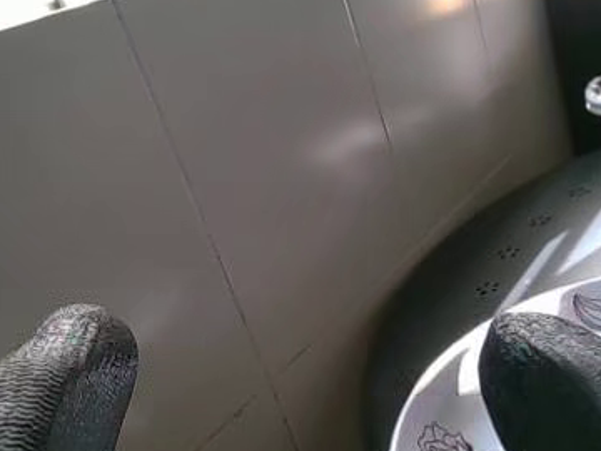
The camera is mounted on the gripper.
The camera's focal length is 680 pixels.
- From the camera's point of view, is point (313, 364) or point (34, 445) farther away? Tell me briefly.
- Point (313, 364), by depth.
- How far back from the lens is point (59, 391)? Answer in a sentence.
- It's about 71mm away.
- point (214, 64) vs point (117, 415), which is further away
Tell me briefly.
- Looks like point (214, 64).
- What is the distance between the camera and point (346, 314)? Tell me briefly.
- Estimated at 454mm.
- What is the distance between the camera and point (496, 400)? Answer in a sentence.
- It's about 100mm away.
